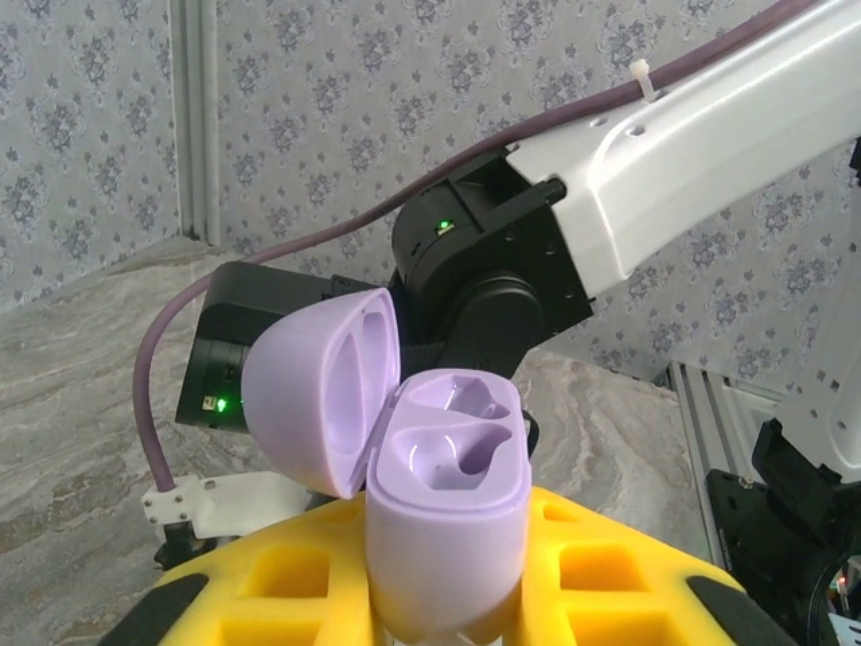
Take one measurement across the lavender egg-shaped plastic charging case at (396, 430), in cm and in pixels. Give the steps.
Actual size ~ 4.6 cm
Endpoints: (310, 307), (516, 600)
Size in pixels = sqrt((516 - 310)**2 + (600 - 307)**2) = 358 px
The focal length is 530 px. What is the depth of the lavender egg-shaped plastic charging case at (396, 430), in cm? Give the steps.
Distance = focal length * actual size / size in pixels = 530 * 4.6 / 358 = 6.8 cm
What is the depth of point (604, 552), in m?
0.068
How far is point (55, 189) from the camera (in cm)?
58.1
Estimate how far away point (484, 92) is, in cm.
63.8
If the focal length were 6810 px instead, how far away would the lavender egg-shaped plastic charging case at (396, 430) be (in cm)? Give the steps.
Distance = focal length * actual size / size in pixels = 6810 * 4.6 / 358 = 87.5 cm
